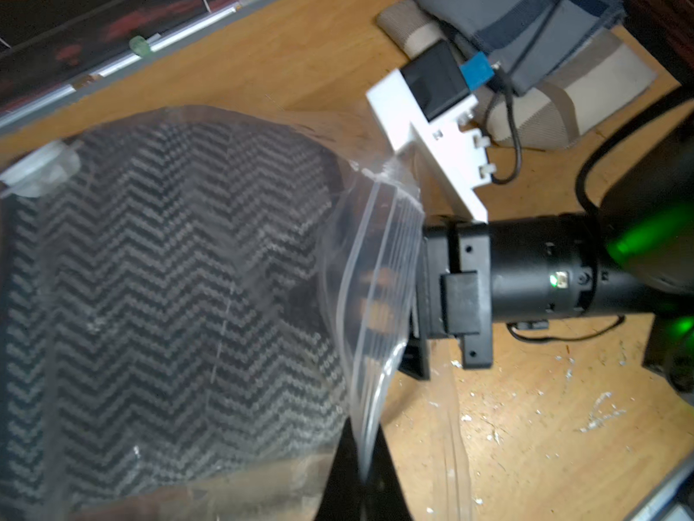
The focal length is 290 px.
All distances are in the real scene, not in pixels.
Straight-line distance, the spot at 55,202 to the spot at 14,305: 6.4 centimeters.
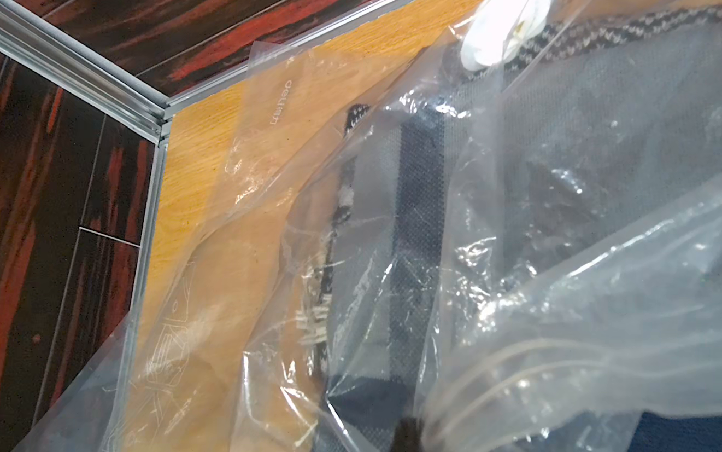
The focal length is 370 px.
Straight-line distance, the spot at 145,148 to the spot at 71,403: 33.8 centimeters.
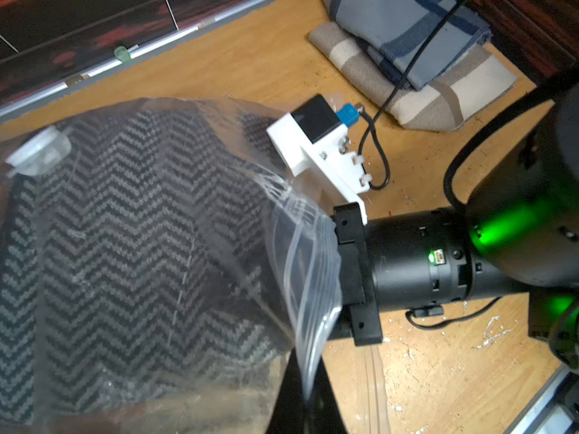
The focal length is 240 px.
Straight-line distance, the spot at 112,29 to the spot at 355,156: 46.7 centimeters.
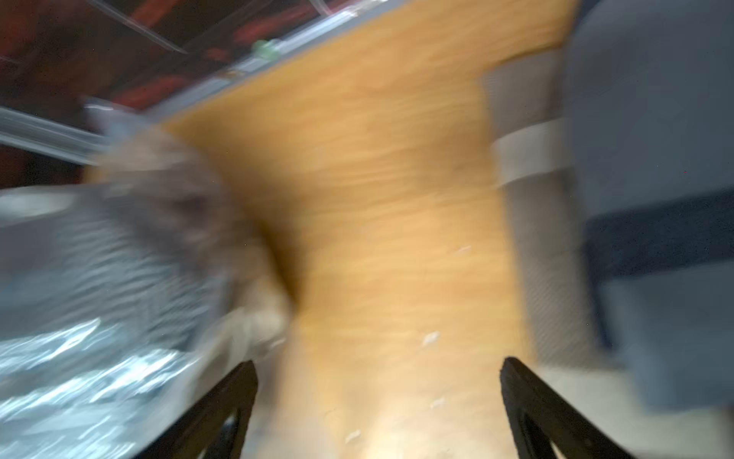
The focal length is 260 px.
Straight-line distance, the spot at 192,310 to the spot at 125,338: 4.1 centimeters.
